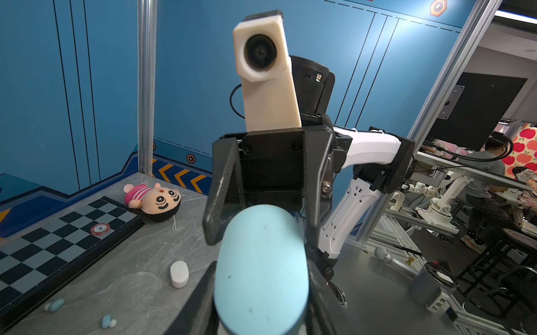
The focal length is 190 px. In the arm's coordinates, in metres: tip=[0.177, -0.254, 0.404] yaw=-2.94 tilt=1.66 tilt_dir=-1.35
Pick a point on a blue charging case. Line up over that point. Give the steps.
Blue charging case: pixel (261, 282)
Going straight down, the gripper lands at: (260, 272)
Gap right in the picture ≈ -0.002 m
Gap up in the picture ≈ -0.015 m
Picture right, in the arm's axes = (cos(yaw), sin(yaw)) = (cos(-2.94), sin(-2.94)) = (-0.980, -0.200)
Picture up, in the arm's axes = (-sin(yaw), cos(yaw)) = (0.200, -0.980)
Move = gap right × picture right + gap up × picture up = -0.002 × (-0.980, -0.200) + (-0.015) × (0.200, -0.980) = (-0.001, 0.015) m
Goal = tip + move = (0.177, -0.254) + (-0.001, 0.015) = (0.176, -0.239) m
Distance to move = √((-0.001)² + 0.015²) = 0.015 m
Already lined up (within 0.02 m)? 0.015 < 0.02, so yes
